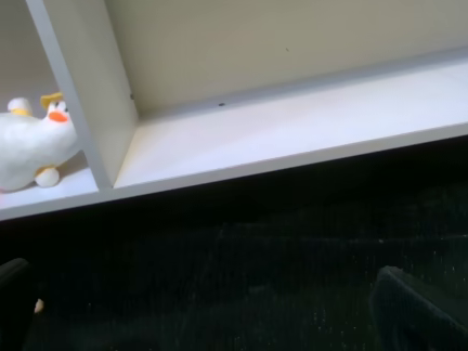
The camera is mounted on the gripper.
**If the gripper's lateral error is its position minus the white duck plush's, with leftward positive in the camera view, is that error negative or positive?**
negative

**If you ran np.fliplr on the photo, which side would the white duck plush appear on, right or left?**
right

